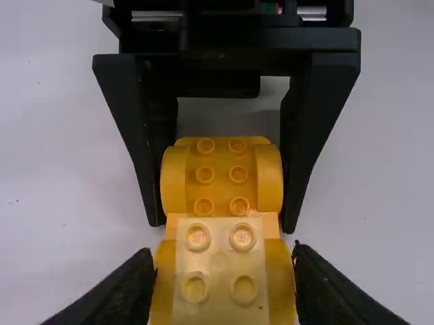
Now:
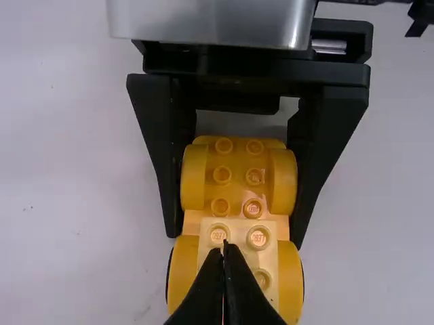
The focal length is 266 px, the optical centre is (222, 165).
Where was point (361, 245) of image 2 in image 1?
[356, 228]
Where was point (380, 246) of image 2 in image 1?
[376, 227]
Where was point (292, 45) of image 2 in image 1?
moved
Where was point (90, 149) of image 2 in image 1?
[79, 146]
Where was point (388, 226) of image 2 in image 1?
[385, 207]
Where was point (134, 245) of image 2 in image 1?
[123, 237]
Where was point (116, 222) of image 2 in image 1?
[105, 216]
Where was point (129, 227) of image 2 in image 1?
[118, 220]
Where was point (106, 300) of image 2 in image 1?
hidden
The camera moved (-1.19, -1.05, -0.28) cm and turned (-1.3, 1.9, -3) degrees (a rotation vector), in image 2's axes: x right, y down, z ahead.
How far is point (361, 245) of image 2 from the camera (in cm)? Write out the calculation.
Match in image 1: (356, 228)
Lens distortion: small
With the camera's turn undone = (356, 228) rotated by (1.3, -1.9, 3) degrees = (341, 227)
Parallax in x = 341 - 361 = -20 px
Pixels from centre = 341 - 222 = 119 px
Depth = (focal length * move right - pixels from centre * move ahead) / parallax = (266 * (-1.19) - 119 * (-0.28)) / (-20) = (-316.54 - (-33.32)) / (-20) = -283.22 / (-20) = 14.2 cm
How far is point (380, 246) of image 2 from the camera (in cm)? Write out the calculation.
Match in image 1: (376, 227)
Lens distortion: small
With the camera's turn undone = (376, 227) rotated by (1.3, -1.9, 3) degrees = (360, 227)
Parallax in x = 360 - 380 = -20 px
Pixels from centre = 360 - 222 = 138 px
Depth = (focal length * move right - pixels from centre * move ahead) / parallax = (266 * (-1.19) - 138 * (-0.28)) / (-20) = (-316.54 - (-38.64)) / (-20) = -277.9 / (-20) = 13.9 cm
